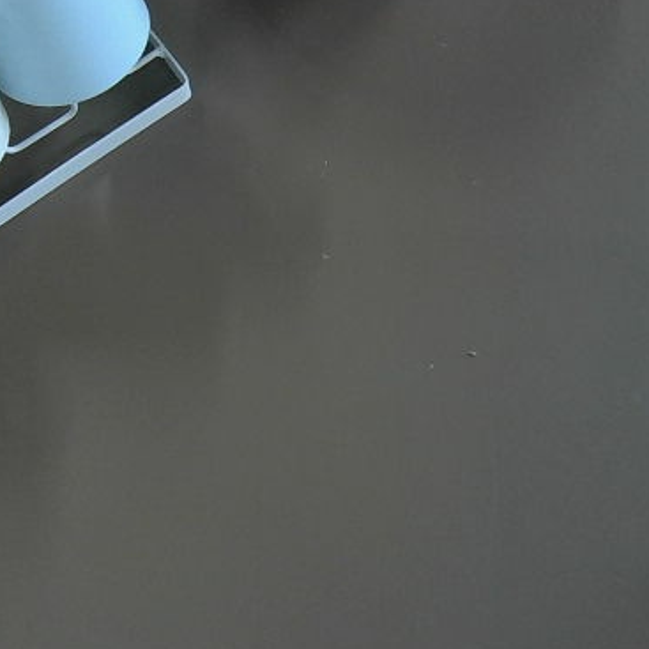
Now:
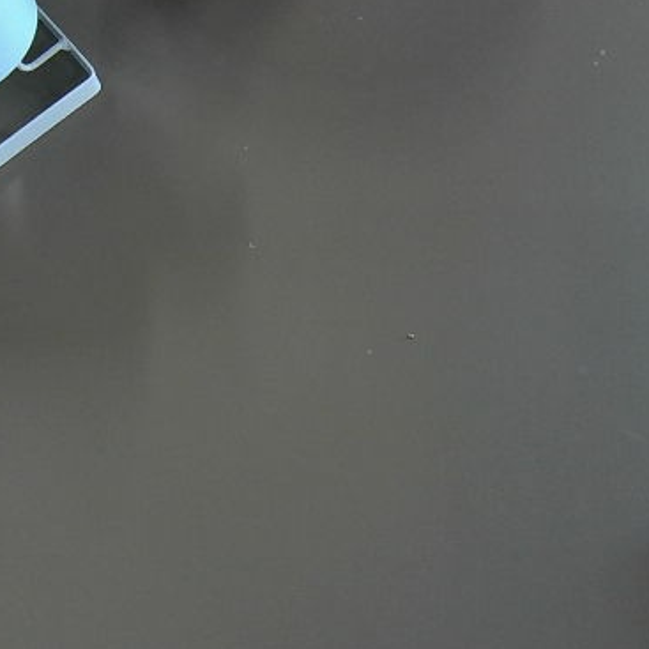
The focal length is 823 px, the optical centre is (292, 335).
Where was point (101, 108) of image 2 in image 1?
[190, 115]
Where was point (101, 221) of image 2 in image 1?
[182, 223]
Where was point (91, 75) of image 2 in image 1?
[183, 83]
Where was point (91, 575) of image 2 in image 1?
[154, 560]
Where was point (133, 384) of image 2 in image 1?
[204, 381]
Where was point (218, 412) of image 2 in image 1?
[283, 413]
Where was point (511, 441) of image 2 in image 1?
[564, 461]
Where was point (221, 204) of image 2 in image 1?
[298, 214]
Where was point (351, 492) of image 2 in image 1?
[406, 499]
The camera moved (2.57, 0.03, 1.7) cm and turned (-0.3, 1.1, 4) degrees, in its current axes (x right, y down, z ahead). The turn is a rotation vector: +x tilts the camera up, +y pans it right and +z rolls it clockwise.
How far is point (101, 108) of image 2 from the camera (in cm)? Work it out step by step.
Same point in image 1: (190, 115)
Lens distortion: small
Corrected for the turn = (190, 115) rotated by (0.3, -1.1, -4) degrees = (158, 118)
Disparity in x = 158 - 101 = 57 px
Pixels from centre = 158 - 292 = -134 px
Depth = (focal length * move right - pixels from centre * move ahead) / disparity = (823 * 2.57 - (-134) * 1.7) / 57 = (2115.11 - (-227.8)) / 57 = 2342.91 / 57 = 41.1 cm
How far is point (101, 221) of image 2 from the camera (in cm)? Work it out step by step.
Same point in image 1: (182, 223)
Lens distortion: small
Corrected for the turn = (182, 223) rotated by (0.3, -1.1, -4) degrees = (158, 227)
Disparity in x = 158 - 101 = 57 px
Pixels from centre = 158 - 292 = -134 px
Depth = (focal length * move right - pixels from centre * move ahead) / disparity = (823 * 2.57 - (-134) * 1.7) / 57 = (2115.11 - (-227.8)) / 57 = 2342.91 / 57 = 41.1 cm
